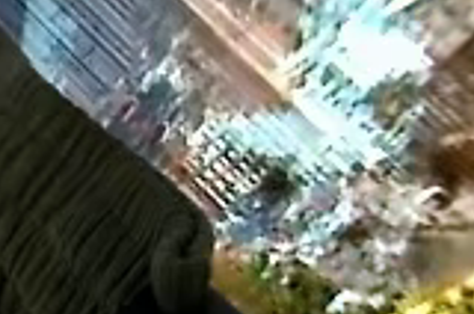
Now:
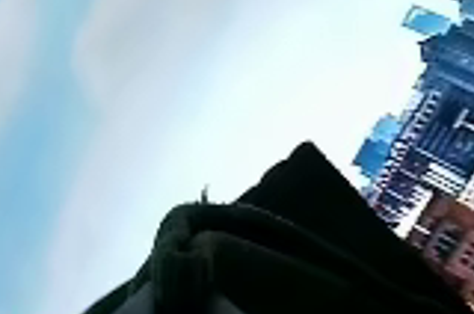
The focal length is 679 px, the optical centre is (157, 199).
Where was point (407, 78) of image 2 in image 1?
out of view
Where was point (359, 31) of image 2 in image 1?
out of view
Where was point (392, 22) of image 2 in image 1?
out of view
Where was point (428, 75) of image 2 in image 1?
out of view
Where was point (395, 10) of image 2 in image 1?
out of view
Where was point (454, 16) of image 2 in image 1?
out of view
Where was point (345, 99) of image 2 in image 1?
out of view
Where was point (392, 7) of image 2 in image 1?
out of view
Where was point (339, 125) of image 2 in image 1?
out of view
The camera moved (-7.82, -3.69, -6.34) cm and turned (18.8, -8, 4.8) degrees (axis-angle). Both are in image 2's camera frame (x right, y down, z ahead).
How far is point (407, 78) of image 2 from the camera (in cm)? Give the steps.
Match in image 1: out of view, so can't triangulate
Depth ≈ 37.8 cm
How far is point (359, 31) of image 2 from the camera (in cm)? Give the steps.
Match in image 1: out of view, so can't triangulate
Depth ≈ 39.9 cm
